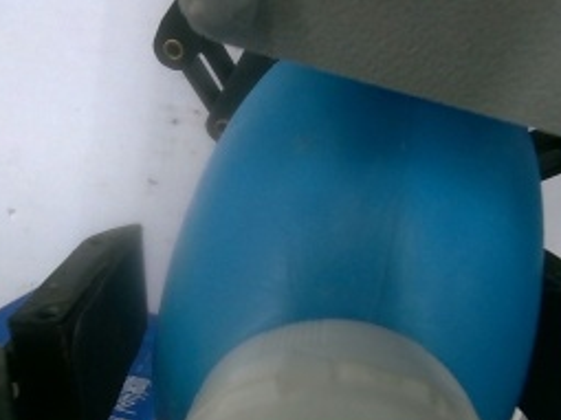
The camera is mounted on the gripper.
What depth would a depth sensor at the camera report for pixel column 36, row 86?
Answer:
About 337 millimeters from the camera.
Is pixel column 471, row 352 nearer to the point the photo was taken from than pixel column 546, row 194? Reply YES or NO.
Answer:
YES.
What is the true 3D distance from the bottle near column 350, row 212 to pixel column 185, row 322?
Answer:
roughly 32 millimeters
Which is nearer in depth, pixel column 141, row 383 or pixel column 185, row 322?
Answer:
pixel column 185, row 322
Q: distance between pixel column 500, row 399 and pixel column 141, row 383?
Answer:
I'd say 237 millimeters.
